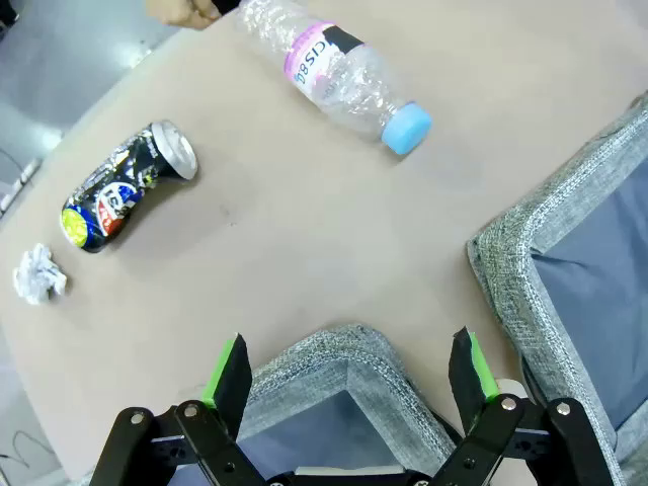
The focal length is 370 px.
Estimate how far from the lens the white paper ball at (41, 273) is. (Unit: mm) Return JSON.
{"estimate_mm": 261}

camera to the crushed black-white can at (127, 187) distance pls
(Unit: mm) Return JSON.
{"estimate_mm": 229}

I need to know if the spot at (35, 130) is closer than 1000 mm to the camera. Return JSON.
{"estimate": false}

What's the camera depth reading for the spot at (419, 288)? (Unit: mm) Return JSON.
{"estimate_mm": 233}

